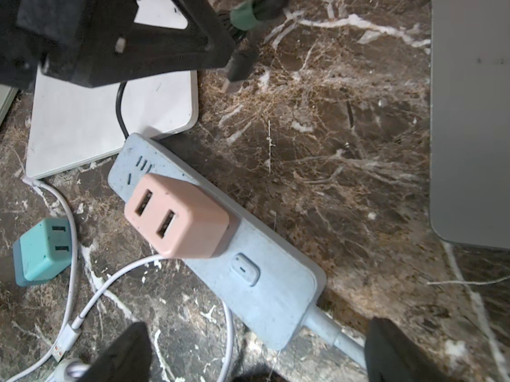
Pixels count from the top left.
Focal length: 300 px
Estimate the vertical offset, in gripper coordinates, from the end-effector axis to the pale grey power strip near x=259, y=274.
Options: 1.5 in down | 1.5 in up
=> 1.5 in down
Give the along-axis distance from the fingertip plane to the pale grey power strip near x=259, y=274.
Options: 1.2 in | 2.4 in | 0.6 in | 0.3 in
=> 2.4 in
